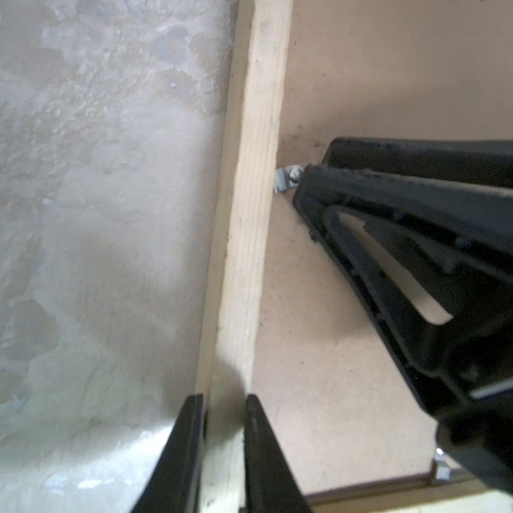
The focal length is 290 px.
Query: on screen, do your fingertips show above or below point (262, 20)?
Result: below
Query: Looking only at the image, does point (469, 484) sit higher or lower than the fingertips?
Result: lower
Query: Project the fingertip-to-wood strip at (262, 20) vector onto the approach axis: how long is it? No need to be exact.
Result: 0.06 m
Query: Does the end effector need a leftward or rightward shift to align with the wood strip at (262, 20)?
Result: right
